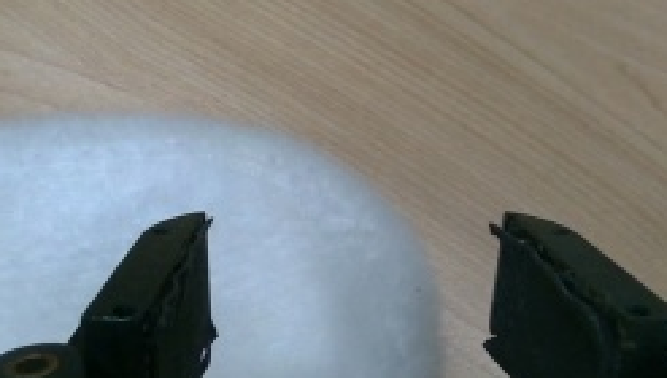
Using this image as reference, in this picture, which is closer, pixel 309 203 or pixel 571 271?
pixel 571 271

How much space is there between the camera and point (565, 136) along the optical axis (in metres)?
0.19

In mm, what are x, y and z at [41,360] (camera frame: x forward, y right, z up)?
(66, -34, -20)

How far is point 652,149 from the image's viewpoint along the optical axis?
18.6 cm

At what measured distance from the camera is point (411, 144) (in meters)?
0.18

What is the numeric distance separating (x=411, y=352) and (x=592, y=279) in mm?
94

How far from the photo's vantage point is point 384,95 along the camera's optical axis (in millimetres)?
189

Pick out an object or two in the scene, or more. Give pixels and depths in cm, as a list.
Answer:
- beanie (4,271): 16.9 cm

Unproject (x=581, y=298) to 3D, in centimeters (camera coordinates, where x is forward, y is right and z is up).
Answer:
(7.7, 3.2, -1.4)

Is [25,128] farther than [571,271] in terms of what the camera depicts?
Yes

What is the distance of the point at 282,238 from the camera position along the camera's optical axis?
173mm

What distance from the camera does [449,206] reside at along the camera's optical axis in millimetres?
179

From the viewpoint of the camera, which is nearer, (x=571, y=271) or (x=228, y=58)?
(x=571, y=271)

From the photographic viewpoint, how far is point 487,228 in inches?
6.98

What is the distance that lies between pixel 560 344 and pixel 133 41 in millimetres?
164

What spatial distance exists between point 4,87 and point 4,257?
0.06 m

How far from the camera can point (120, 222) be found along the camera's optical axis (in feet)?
0.57

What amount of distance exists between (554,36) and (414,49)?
0.05m
